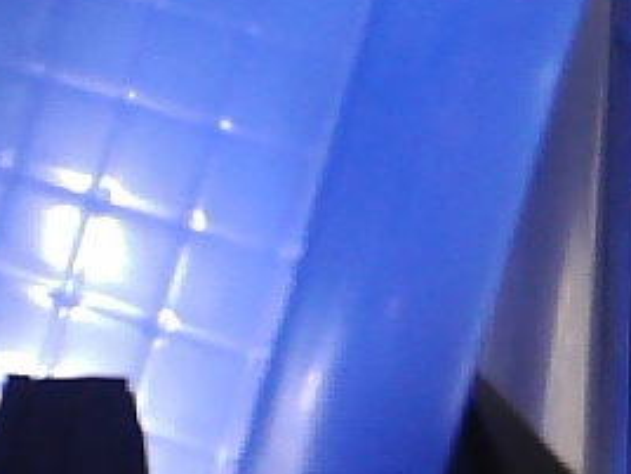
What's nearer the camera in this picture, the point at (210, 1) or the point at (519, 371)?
point at (210, 1)
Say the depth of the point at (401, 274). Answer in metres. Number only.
0.093
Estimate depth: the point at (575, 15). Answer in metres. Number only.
0.095
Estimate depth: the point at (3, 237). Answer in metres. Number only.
0.254
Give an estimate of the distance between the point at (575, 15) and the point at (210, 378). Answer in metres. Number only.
0.176
